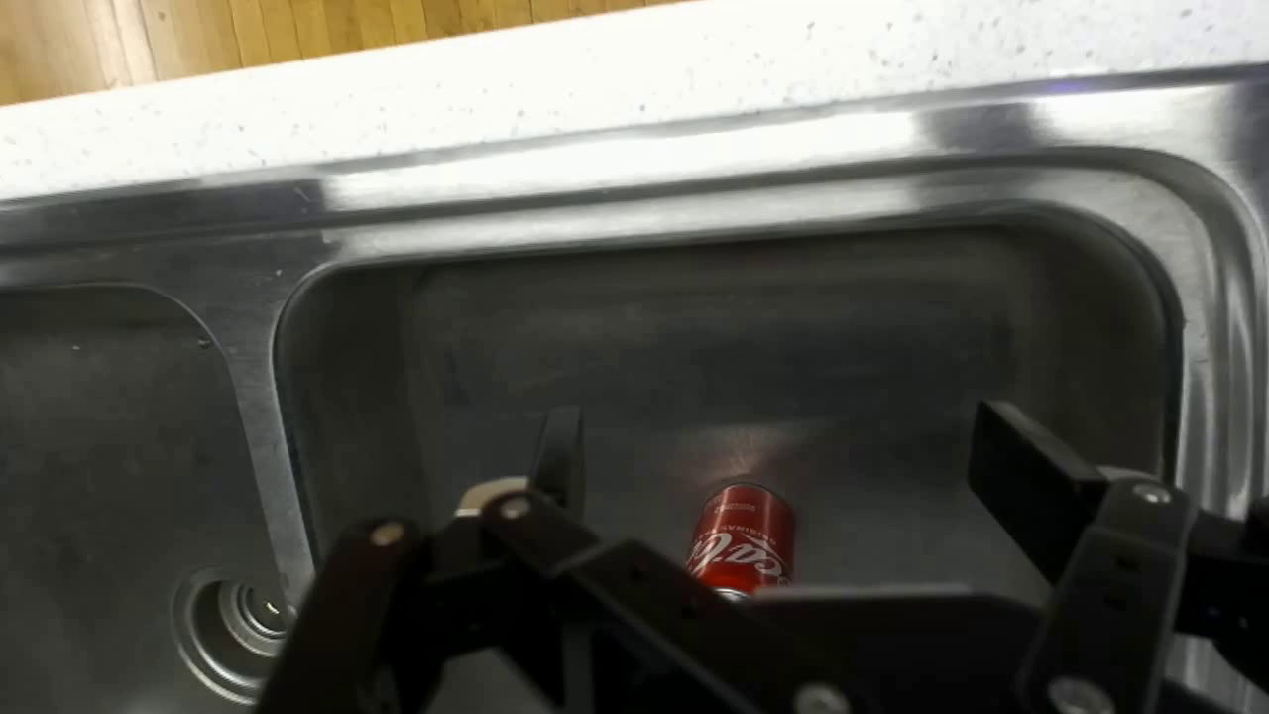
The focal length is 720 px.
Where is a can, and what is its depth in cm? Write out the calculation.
Position in the image: (744, 536)
Opposite edges: (697, 525), (792, 552)
Span in pixels = sqrt((792 - 697)^2 + (552 - 525)^2) = 99 px
Actual span: about 5.2 cm
Depth = focal length * actual span / span in pixels = 720 * 5.2 / 99 = 37.8 cm
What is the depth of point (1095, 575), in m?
0.09
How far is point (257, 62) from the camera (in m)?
1.21
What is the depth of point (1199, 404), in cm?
24.2
